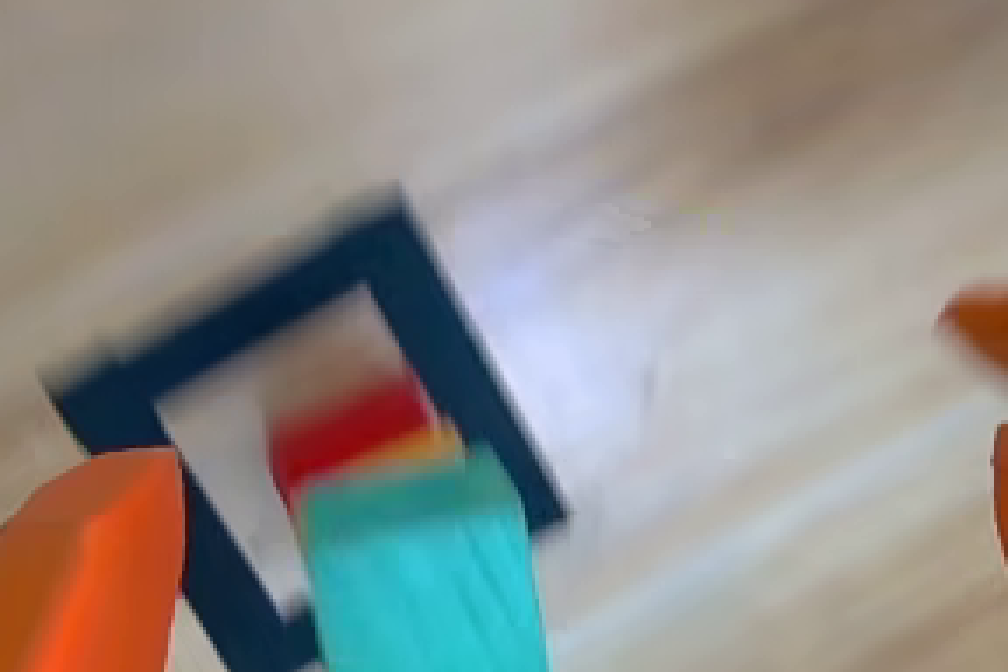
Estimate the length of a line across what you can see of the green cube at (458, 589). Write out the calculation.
Physical span ≈ 4.5 cm
Opposite edges: (318, 614), (535, 576)
Apparent span = √((535 - 318)² + (614 - 576)²) = 220 px
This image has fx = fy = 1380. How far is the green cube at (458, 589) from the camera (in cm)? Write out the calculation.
Distance from the camera = focal length × physical span / apparent span = 1380 × 4.5 / 220 = 28.2 cm
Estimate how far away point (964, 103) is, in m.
0.371
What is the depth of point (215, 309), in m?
0.349
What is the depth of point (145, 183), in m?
0.339
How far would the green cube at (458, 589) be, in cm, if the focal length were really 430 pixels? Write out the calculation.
Distance from the camera = focal length × physical span / apparent span = 430 × 4.5 / 220 = 8.8 cm
